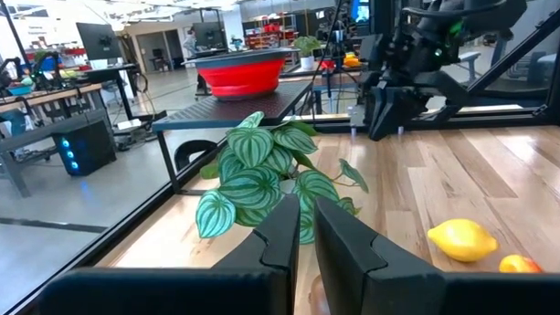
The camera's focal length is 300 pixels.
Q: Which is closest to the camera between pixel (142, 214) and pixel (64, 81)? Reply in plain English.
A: Of pixel (142, 214) and pixel (64, 81), nearest the camera position is pixel (142, 214).
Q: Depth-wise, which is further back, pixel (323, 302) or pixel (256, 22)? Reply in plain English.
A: Given pixel (323, 302) and pixel (256, 22), the farther one from the lens is pixel (256, 22).
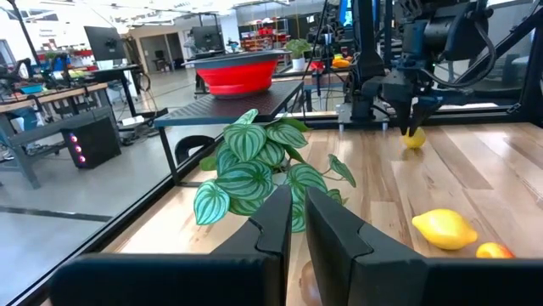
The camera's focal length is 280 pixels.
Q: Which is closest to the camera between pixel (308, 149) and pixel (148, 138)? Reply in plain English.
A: Of pixel (308, 149) and pixel (148, 138), nearest the camera position is pixel (308, 149).
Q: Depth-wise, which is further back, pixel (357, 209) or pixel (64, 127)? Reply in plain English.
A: Given pixel (357, 209) and pixel (64, 127), the farther one from the lens is pixel (64, 127).
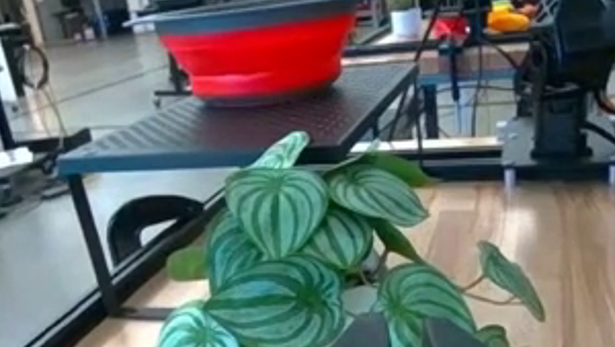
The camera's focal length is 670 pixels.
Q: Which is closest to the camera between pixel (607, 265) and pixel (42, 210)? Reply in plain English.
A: Of pixel (607, 265) and pixel (42, 210), nearest the camera position is pixel (607, 265).
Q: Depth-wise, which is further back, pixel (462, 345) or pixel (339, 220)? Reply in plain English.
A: Given pixel (462, 345) and pixel (339, 220), the farther one from the lens is pixel (339, 220).
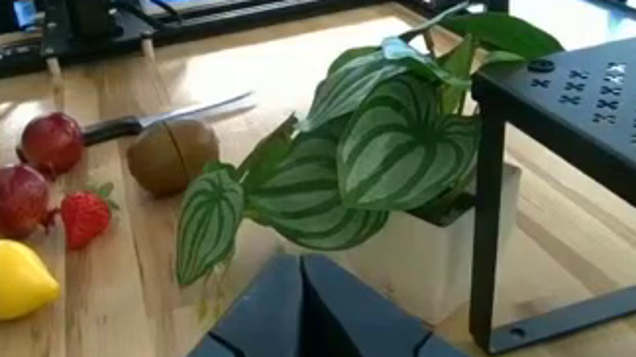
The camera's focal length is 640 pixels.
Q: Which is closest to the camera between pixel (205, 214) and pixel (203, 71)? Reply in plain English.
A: Of pixel (205, 214) and pixel (203, 71), nearest the camera position is pixel (205, 214).
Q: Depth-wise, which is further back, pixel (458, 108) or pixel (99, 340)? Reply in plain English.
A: Given pixel (458, 108) and pixel (99, 340), the farther one from the lens is pixel (99, 340).
